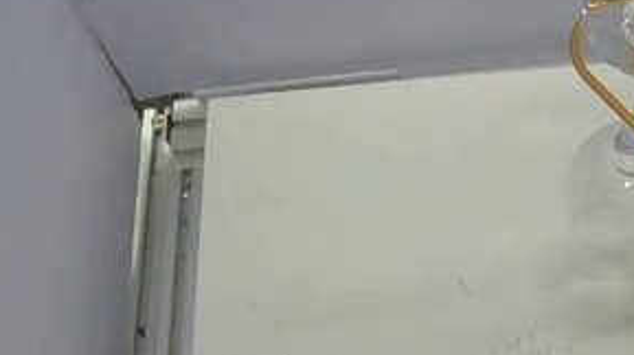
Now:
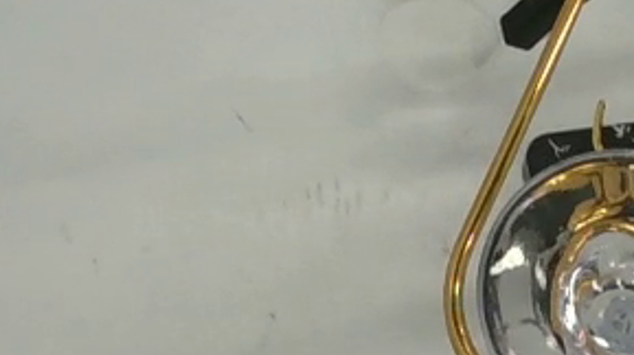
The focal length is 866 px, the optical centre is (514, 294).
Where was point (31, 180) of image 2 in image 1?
[310, 324]
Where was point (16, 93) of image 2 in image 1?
[302, 257]
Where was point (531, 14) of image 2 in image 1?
out of view
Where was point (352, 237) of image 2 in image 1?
out of view
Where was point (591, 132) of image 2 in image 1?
out of view
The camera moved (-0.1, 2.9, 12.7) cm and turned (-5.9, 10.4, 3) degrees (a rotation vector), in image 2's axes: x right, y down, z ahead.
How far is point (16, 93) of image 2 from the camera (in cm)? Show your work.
In image 1: (302, 257)
Lens distortion: too large to triangulate
Estimated depth ~ 45.8 cm
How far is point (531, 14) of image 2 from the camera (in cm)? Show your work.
In image 1: out of view, so can't triangulate
Estimated depth ~ 24.7 cm
